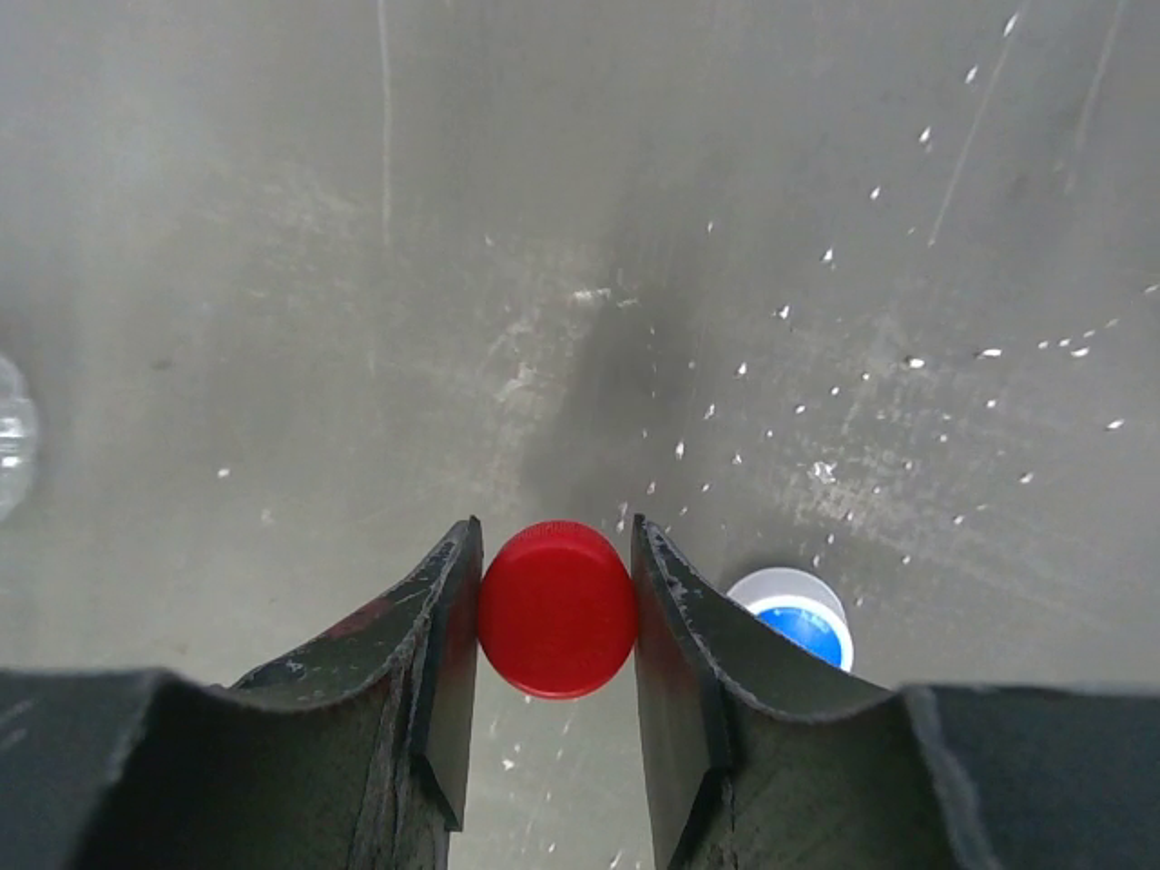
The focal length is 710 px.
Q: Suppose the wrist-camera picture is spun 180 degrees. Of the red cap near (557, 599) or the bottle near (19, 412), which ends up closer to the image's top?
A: The red cap.
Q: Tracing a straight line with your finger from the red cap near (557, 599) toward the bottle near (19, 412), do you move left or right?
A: Left.
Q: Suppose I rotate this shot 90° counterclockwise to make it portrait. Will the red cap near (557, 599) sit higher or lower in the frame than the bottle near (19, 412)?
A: Higher.
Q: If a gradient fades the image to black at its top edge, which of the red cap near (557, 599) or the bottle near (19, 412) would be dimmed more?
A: The bottle.
